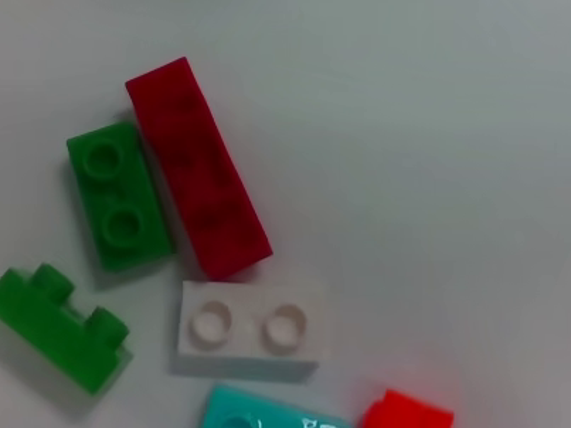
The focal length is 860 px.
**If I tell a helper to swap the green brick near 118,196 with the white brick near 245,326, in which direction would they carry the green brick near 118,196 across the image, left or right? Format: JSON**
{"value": "right"}

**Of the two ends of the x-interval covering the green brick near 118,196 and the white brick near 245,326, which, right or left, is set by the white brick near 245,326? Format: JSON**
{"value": "right"}

